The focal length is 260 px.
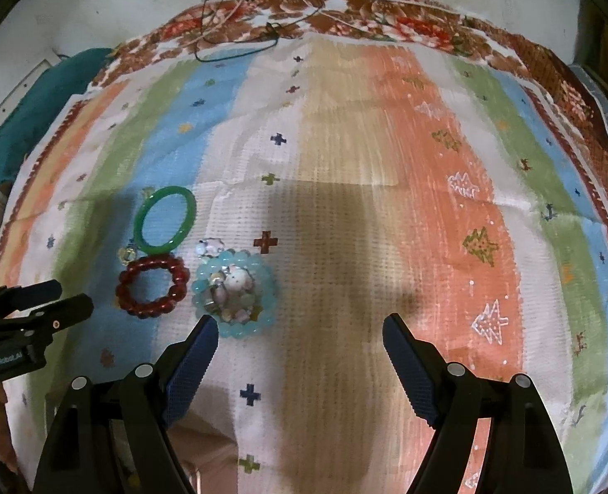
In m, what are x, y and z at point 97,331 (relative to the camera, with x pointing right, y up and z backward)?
(-0.201, -0.079, -0.176)

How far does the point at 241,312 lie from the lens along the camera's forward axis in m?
0.178

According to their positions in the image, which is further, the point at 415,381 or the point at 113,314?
the point at 113,314

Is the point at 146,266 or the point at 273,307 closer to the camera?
the point at 273,307

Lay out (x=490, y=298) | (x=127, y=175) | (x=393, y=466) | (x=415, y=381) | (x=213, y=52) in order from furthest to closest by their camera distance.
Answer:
(x=213, y=52)
(x=127, y=175)
(x=490, y=298)
(x=393, y=466)
(x=415, y=381)

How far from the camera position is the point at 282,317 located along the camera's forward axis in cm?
17.5

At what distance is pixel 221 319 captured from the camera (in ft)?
0.579

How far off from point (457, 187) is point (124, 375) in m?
0.358

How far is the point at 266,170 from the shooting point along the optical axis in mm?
233

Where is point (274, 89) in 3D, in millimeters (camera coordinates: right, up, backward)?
(-41, 221, -307)

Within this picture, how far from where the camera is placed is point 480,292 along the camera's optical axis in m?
0.173

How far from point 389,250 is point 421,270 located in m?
0.031

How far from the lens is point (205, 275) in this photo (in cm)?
19.3

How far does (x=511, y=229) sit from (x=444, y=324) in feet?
0.437

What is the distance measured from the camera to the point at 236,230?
0.209 meters

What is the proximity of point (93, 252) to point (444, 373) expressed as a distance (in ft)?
1.059

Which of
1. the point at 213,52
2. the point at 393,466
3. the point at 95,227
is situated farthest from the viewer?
the point at 213,52

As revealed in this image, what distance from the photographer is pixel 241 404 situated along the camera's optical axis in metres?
0.149

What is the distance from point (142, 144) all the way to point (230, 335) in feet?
0.966

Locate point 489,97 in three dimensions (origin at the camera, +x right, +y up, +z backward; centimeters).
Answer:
(33.5, 27.6, -30.8)

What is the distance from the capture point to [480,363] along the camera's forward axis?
14.9 cm

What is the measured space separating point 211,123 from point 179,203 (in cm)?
12.9
